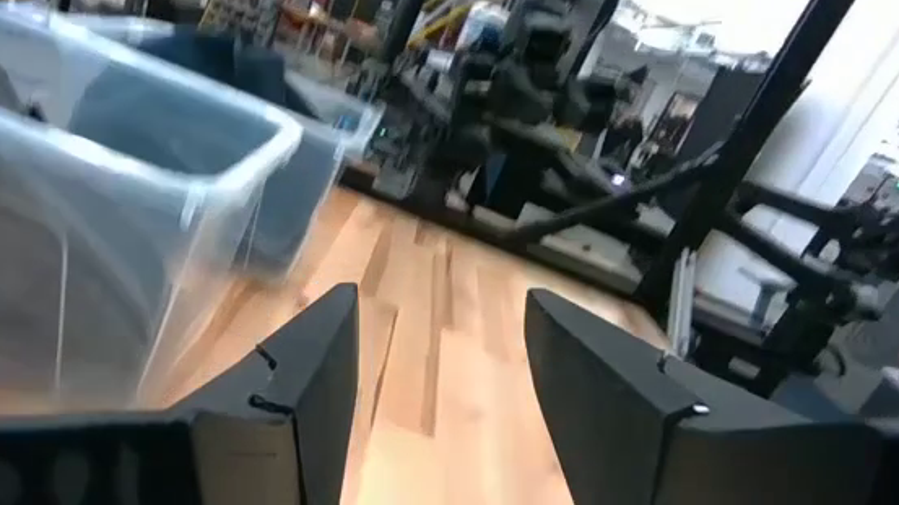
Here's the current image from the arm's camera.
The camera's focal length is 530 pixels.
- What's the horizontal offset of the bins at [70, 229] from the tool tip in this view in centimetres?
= left 15
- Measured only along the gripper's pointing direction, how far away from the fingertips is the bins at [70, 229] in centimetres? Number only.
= 11
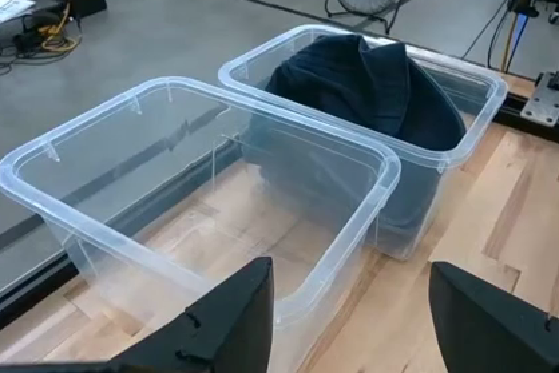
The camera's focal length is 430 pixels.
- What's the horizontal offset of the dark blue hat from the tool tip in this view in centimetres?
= right 4
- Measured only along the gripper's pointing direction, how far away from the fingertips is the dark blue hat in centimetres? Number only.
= 38
